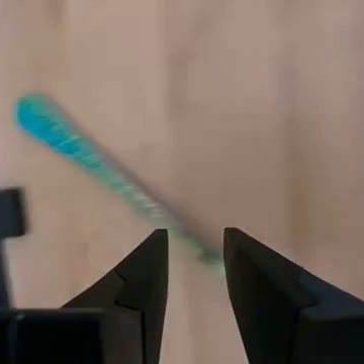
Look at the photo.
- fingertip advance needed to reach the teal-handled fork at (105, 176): 0.045 metres
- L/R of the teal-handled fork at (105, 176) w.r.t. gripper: left
